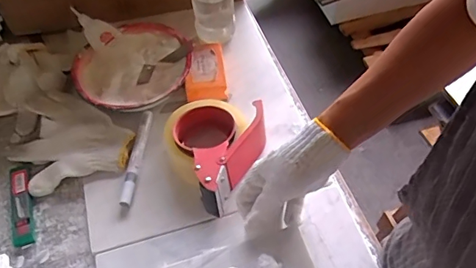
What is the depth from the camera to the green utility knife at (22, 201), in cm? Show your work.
Edge pixels: (19, 166), (24, 246)
Physical span across the view ≈ 10.1 cm
Apparent span = √((24 − 19)² + (246 − 166)²) = 80 px
Focal length ≈ 460 px
Distance from the camera = focal length × physical span / apparent span = 460 × 10.1 / 80 = 58.1 cm
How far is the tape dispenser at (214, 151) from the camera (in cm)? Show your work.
Edge pixels: (217, 100), (217, 217)
Physical span across the view ≈ 14.7 cm
Apparent span = 217 − 100 = 117 px
Distance from the camera = focal length × physical span / apparent span = 460 × 14.7 / 117 = 57.8 cm
